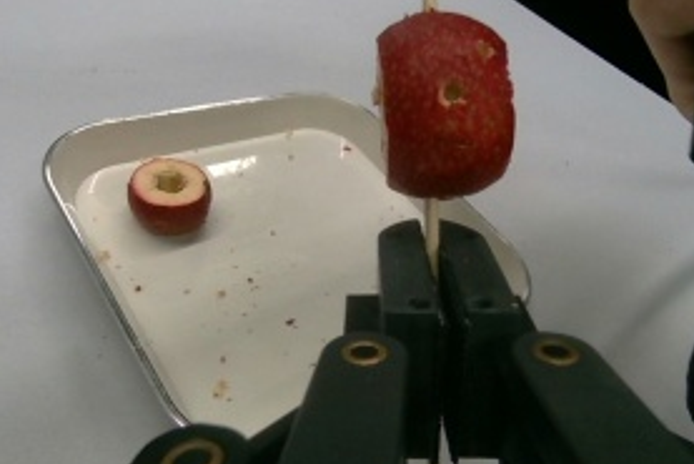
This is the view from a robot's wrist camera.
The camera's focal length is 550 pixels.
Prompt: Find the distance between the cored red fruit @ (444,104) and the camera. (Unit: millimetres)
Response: That's 82 millimetres.

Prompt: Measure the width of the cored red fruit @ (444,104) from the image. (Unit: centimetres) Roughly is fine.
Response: roughly 2 centimetres

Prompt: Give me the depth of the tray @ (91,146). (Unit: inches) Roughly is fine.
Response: About 8 inches.

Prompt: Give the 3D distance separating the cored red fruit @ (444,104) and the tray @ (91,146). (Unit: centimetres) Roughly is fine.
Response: ~18 centimetres

